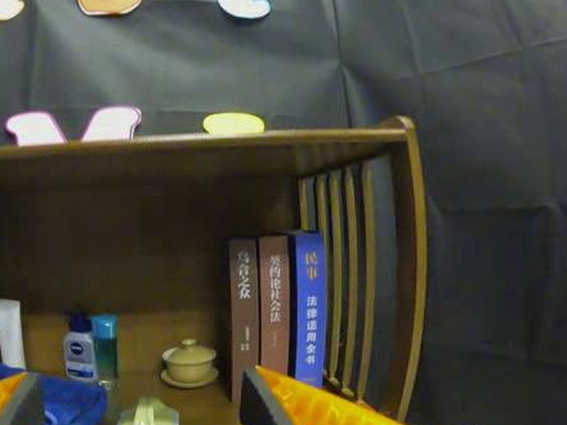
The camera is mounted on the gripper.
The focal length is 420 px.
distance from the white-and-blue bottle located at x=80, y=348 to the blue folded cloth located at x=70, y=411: 20 centimetres
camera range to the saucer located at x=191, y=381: 58 centimetres
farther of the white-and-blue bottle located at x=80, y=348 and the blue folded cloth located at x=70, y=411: the white-and-blue bottle
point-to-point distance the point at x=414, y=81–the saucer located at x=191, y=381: 102 centimetres
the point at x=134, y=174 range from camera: 49 centimetres
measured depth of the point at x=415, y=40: 111 centimetres
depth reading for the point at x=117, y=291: 64 centimetres
